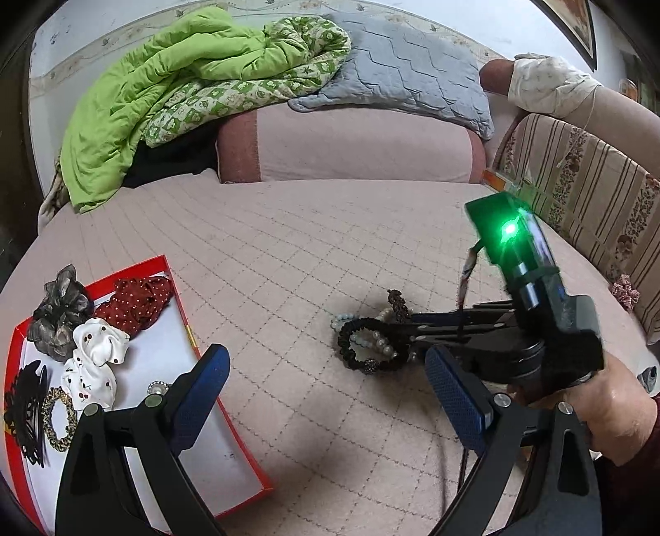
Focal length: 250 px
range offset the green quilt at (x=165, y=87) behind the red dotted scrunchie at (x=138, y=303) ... 22.8 centimetres.
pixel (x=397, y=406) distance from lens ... 17.7 centimetres.
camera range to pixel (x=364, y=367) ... 20.2 centimetres.
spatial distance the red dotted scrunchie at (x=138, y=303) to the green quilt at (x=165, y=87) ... 60.3 centimetres.
